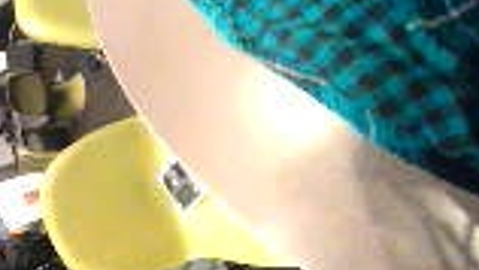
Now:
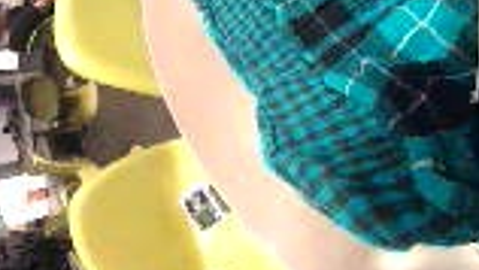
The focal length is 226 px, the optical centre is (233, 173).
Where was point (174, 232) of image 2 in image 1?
[152, 209]
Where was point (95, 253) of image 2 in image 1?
[68, 232]
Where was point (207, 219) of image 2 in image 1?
[187, 196]
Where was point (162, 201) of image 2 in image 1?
[137, 177]
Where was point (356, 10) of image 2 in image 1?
out of view
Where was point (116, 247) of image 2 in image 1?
[89, 228]
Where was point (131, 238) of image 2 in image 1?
[105, 218]
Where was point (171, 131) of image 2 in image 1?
hidden
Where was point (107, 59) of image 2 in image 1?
[61, 16]
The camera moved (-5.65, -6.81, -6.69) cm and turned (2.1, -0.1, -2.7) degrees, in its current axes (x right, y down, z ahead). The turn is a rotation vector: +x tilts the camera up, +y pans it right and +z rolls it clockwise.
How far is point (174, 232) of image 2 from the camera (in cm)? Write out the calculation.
Match in image 1: (152, 209)
Lens distortion: small
Corrected for the turn = (152, 209) rotated by (-2.1, 0.1, 2.7) degrees = (150, 214)
Parallax in x = 150 − 174 = -24 px
Pixels from centre = 150 − 233 = -83 px
Depth = (focal length × move right − pixels from centre × move ahead) ÷ parallax = (226 × (-5.65) − (-83) × (-6.69)) ÷ (-24) = (-1276.9 − 555.27) ÷ (-24) = -1832.17 ÷ (-24) = 76.3 cm
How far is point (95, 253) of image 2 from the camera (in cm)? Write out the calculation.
Match in image 1: (68, 232)
Lens distortion: too large to triangulate
Depth ≈ 58.2 cm
